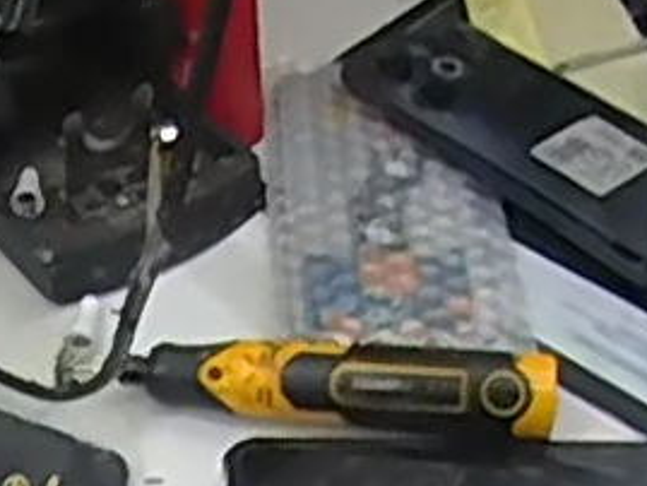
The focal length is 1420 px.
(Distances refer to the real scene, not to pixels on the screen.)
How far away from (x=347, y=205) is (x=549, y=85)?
0.128 metres

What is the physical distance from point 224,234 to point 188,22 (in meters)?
0.086

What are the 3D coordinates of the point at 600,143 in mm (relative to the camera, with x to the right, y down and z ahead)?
(112, -40, 582)

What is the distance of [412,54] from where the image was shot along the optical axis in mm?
617

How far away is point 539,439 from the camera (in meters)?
0.468

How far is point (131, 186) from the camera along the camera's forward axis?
55.4 cm

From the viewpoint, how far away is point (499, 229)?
554 millimetres

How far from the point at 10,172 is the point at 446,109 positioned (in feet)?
0.597

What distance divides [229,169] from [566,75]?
7.25 inches

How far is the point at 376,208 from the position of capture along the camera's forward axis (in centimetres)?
55.3

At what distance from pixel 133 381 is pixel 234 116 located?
0.471 feet

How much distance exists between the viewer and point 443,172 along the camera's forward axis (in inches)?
22.38

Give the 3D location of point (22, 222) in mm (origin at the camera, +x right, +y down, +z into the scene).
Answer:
(-113, -8, 527)

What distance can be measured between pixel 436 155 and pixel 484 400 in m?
0.144

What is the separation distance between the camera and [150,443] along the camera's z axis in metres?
0.467

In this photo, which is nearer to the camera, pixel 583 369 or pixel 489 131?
pixel 583 369

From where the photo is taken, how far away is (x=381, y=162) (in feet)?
1.900

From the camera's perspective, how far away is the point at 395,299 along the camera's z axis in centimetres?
51.5

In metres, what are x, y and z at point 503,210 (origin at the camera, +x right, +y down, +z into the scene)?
(0.070, -0.013, 0.560)
